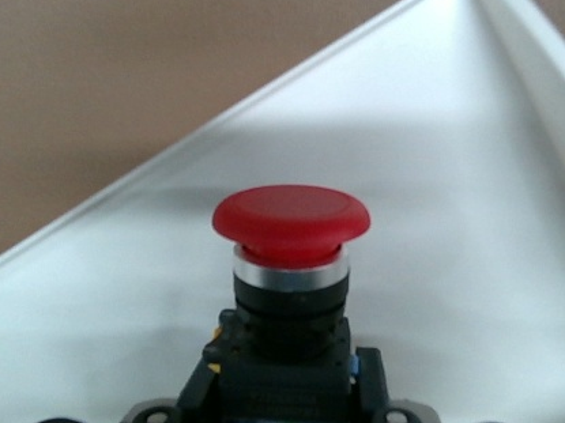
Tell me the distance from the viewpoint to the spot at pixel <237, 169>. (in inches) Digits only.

10.3

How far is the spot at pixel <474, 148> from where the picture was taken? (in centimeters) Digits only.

24.6

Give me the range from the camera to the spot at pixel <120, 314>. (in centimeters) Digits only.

28.4

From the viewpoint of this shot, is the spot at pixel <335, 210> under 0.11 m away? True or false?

false

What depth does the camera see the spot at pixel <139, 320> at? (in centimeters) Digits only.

28.2

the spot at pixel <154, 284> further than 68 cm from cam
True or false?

false

